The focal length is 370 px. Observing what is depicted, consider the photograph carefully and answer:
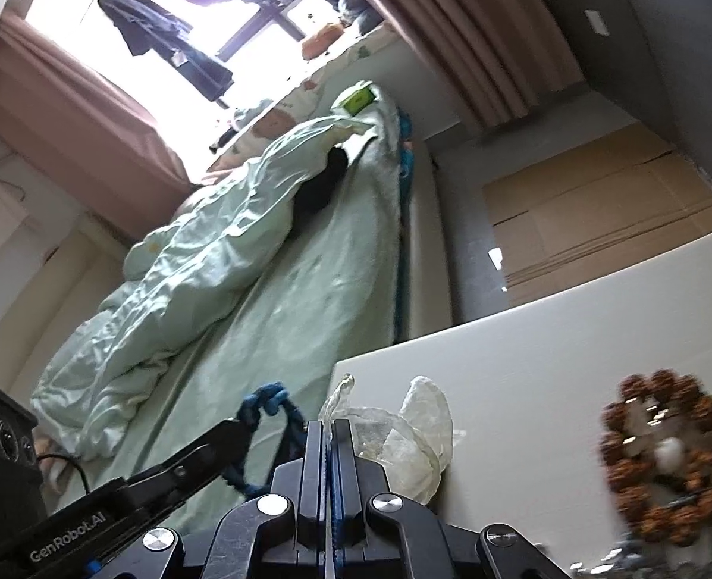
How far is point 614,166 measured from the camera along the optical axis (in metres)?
0.850

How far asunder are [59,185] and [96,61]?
2.695ft

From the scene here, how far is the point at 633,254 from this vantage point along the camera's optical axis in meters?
0.660

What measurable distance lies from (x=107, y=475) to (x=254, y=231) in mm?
617

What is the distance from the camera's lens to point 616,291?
0.208 metres

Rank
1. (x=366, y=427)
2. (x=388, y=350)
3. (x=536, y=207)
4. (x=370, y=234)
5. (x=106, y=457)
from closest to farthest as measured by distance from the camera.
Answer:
(x=366, y=427) < (x=388, y=350) < (x=370, y=234) < (x=106, y=457) < (x=536, y=207)

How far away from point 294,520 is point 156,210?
2119 millimetres

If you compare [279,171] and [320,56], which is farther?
[320,56]

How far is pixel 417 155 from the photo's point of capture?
3.808 ft

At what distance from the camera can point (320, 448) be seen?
104 millimetres

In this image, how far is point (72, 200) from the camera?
74.17 inches

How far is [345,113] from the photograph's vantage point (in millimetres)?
1124

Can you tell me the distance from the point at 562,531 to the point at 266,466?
0.272 metres

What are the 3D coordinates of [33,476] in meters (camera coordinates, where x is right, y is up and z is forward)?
(-0.180, -0.098, 0.124)

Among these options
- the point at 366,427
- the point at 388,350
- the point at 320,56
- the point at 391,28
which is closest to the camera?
the point at 366,427

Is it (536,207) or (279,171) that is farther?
(536,207)

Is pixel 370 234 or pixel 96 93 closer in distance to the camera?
pixel 370 234

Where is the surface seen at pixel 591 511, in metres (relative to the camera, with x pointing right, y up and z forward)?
(0.128, -0.108, 0.136)

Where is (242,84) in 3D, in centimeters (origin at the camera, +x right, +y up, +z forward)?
(-76.4, 149.9, 225.3)

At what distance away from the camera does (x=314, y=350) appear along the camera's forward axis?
0.408 m

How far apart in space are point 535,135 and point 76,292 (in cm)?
251.7

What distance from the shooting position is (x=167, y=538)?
5.5cm

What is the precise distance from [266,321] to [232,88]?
95.63 inches
